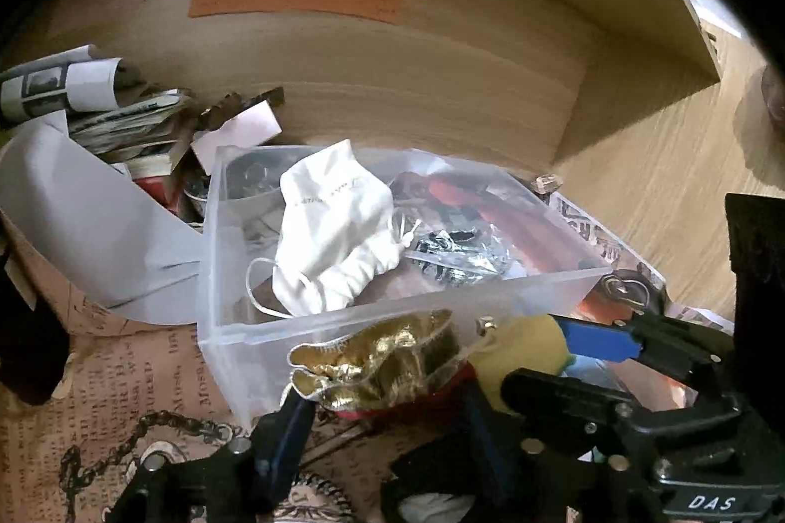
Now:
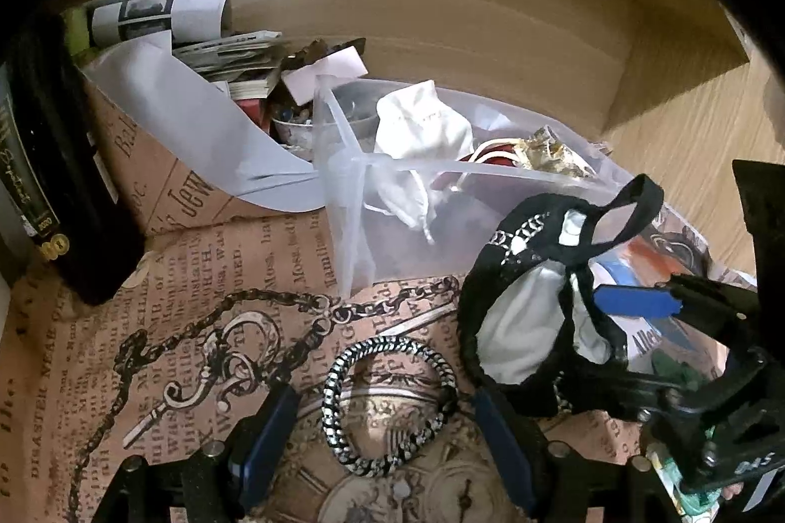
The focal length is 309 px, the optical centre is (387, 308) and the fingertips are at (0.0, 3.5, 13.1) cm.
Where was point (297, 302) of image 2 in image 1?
[202, 431]
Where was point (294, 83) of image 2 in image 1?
[202, 150]
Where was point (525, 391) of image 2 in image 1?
out of view
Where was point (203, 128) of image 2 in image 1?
[102, 222]
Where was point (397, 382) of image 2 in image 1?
[302, 514]
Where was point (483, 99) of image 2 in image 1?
[414, 150]
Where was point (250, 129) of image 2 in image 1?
[154, 212]
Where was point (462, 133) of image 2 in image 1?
[380, 206]
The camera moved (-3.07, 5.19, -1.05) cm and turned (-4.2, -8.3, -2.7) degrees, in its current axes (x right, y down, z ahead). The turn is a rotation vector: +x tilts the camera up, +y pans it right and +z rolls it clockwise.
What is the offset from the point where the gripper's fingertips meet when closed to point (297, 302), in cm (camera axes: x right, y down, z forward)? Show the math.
Same point in image 1: (202, 431)
Lens distortion: too large to triangulate
Depth by eye ≈ 15.5 cm
Right of the camera = (x − centre x) × depth ÷ focal length = (297 − 387) × 15.5 ÷ 309 = -4.5 cm
Down from the camera = (y − centre y) × depth ÷ focal length = (302 − 308) × 15.5 ÷ 309 = -0.3 cm
From the fingertips = (right, down, depth) − fingertips = (-4.5, -0.3, 15.5) − (0.0, 3.5, 13.1) = (-4.5, -3.8, 2.4) cm
If I closed now, would that point be between the fingertips? no
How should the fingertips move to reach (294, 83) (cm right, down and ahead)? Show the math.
Same point in image 1: (202, 150)
Lens distortion: too large to triangulate
Depth by eye ≈ 20.8 cm
Right of the camera ≈ -8.2 cm
Down from the camera ≈ -19.8 cm
From the fingertips = (right, down, depth) − fingertips = (-8.2, -19.8, 20.8) − (0.0, 3.5, 13.1) = (-8.2, -23.3, 7.7) cm
If I closed now, would that point be between the fingertips? no
